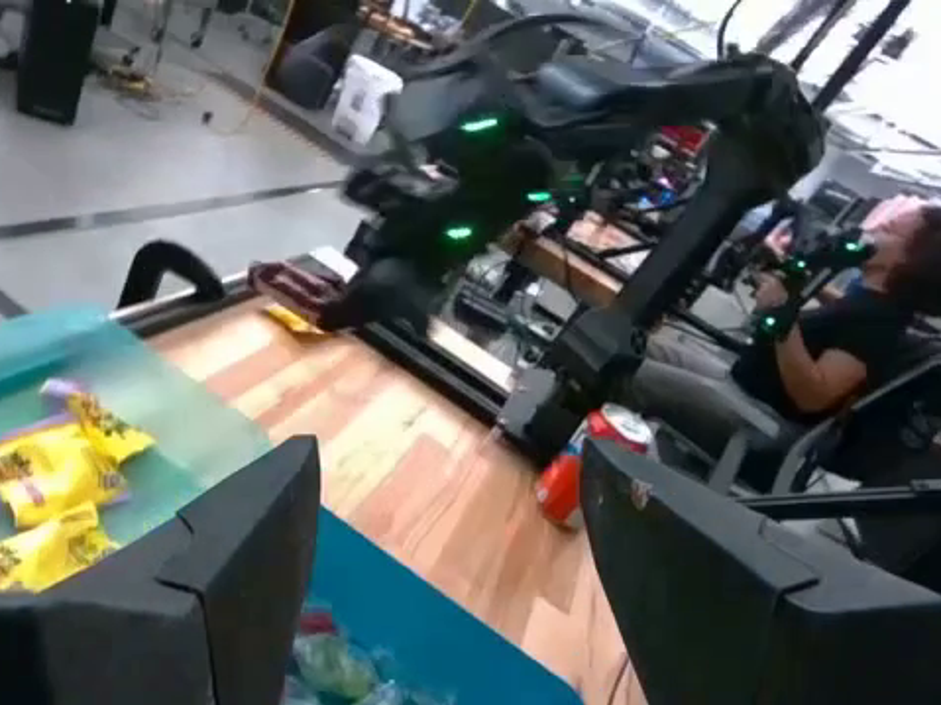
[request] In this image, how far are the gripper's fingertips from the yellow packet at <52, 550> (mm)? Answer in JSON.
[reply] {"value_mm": 328}
